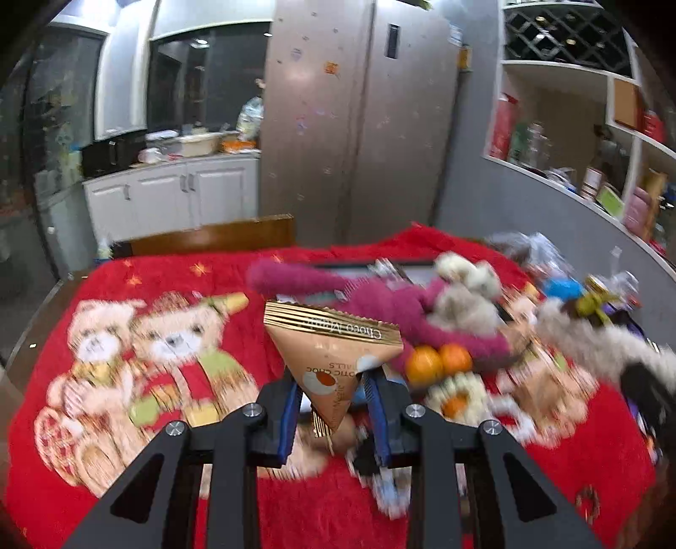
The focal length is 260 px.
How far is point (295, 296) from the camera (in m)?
0.281
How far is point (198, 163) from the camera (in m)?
1.270
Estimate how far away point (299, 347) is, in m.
0.087
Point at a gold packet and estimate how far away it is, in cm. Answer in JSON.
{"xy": [325, 347], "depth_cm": 8.8}
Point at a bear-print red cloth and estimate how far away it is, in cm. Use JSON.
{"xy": [325, 511], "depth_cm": 14.8}
